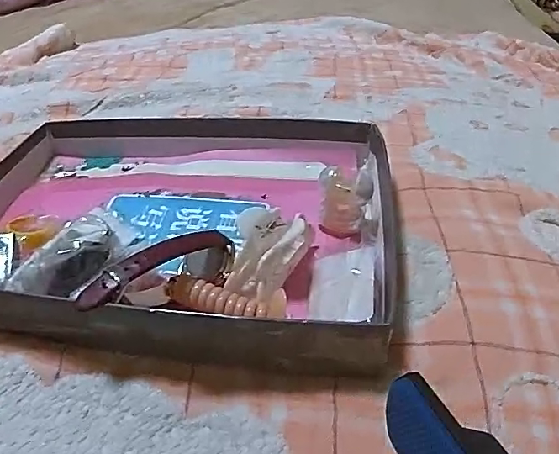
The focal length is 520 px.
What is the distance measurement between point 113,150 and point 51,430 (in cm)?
28.6

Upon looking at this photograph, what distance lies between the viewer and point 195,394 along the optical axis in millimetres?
256

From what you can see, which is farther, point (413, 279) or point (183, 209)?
point (183, 209)

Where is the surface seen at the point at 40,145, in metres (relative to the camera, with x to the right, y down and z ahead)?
(-0.218, -0.077, 0.437)

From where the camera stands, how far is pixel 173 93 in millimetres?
575

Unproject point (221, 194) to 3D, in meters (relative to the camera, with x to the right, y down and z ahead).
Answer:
(-0.044, -0.025, 0.394)

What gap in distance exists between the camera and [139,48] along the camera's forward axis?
78.6cm

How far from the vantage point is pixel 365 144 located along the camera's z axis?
0.422 m

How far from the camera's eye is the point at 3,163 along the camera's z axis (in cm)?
38.9

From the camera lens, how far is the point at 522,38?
2.653 feet

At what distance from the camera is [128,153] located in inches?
17.81

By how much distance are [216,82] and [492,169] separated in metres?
0.352

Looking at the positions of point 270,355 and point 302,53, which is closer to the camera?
point 270,355

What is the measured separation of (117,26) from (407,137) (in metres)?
0.757

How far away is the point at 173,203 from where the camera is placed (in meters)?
0.382

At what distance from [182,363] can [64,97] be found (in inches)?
18.67

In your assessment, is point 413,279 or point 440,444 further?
point 413,279

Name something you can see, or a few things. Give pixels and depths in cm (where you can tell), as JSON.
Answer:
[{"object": "pink floor", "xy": [183, 190], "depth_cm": 40.0}, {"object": "coiled peach hair tie", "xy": [227, 298]}]
